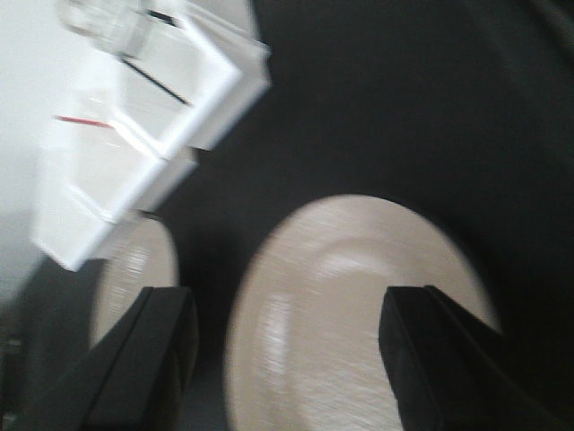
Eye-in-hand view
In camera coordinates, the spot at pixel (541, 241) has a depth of 245 millimeters.
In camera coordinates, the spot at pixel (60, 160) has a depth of 763 millimeters.
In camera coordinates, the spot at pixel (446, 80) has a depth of 316 millimeters.
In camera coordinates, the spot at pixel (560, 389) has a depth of 224 millimeters.
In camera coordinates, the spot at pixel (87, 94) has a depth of 723 millimeters.
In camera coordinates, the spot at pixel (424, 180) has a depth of 309 millimeters.
